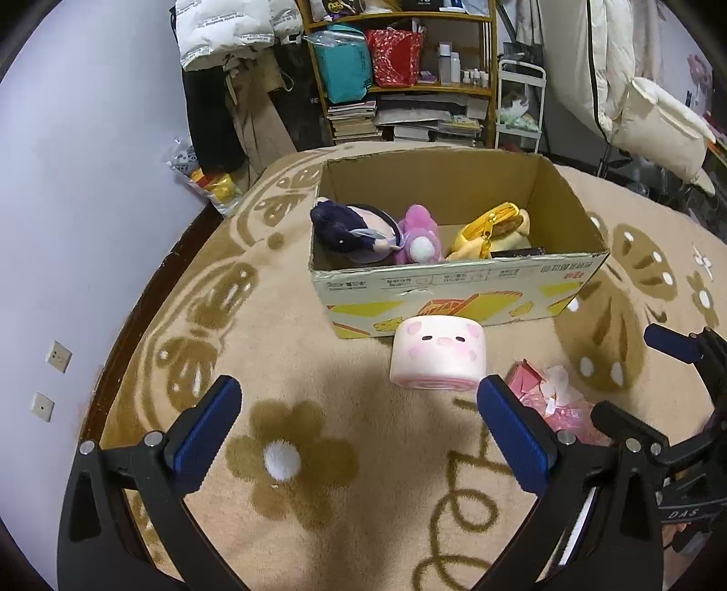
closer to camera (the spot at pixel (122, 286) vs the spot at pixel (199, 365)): spot at pixel (199, 365)
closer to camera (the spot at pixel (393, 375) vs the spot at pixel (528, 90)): spot at pixel (393, 375)
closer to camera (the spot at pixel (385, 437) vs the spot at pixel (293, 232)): spot at pixel (385, 437)
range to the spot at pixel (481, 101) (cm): 84.7
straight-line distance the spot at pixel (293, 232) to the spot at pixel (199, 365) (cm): 20.8
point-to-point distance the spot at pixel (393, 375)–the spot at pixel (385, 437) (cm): 5.5
